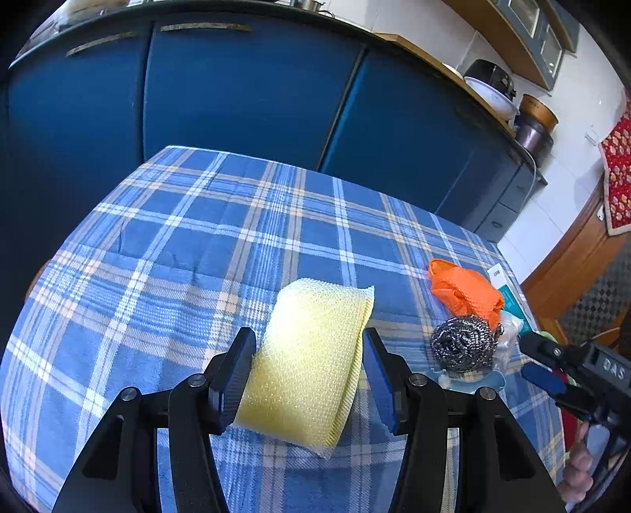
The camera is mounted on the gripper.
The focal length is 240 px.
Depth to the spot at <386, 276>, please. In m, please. 0.204
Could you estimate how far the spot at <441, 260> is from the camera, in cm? 21.9
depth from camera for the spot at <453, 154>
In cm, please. 55.4
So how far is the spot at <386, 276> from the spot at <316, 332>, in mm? 115
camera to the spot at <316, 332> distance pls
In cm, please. 11.0
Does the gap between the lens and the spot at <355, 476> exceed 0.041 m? Yes.
